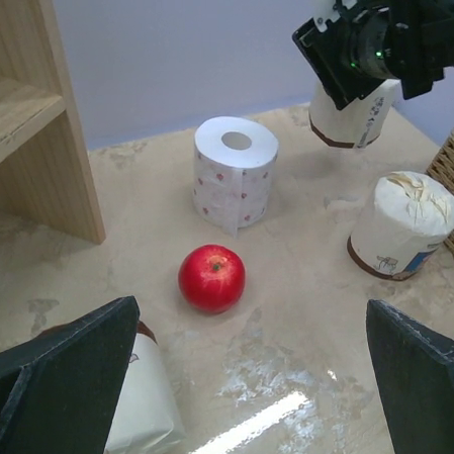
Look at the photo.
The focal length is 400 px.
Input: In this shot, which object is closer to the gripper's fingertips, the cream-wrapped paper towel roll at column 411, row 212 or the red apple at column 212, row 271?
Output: the red apple
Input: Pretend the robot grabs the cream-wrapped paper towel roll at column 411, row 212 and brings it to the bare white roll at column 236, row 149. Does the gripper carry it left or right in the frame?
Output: left
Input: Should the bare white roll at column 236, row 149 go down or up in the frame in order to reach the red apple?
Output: down
